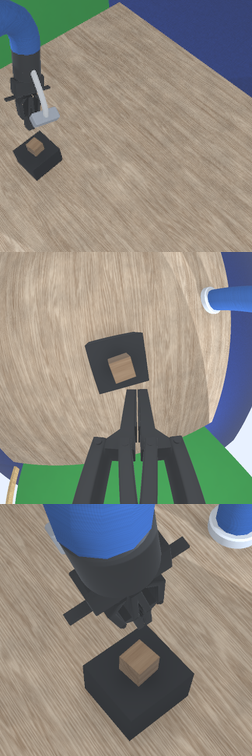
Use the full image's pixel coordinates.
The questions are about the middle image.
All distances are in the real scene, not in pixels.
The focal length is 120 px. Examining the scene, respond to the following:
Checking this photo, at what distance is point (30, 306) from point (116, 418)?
15.24 inches

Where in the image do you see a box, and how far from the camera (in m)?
(113, 350), 0.205 m

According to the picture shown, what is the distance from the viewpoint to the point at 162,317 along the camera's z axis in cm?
26.3

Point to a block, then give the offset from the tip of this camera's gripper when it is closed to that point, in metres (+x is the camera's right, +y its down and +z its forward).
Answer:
[122,367], offset (-0.016, -0.035, 0.077)

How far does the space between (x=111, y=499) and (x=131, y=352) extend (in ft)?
1.854

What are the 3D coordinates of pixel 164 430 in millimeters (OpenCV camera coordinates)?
(146, 208, 426)

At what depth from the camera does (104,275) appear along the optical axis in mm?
200

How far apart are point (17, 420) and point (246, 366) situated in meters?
3.062

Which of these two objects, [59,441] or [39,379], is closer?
[39,379]

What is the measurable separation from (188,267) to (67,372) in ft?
1.443

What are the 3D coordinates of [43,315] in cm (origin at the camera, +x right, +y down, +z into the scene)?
(-19.0, -14.0, 20.6)

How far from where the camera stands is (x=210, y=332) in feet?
0.997

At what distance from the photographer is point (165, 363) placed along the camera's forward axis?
0.313 m

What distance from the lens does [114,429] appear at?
367 millimetres

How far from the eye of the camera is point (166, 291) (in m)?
0.236

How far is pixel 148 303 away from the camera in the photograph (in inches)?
9.61

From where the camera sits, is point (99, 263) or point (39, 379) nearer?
point (99, 263)

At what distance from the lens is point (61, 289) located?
0.630 feet

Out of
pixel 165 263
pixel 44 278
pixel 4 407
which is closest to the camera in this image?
pixel 44 278
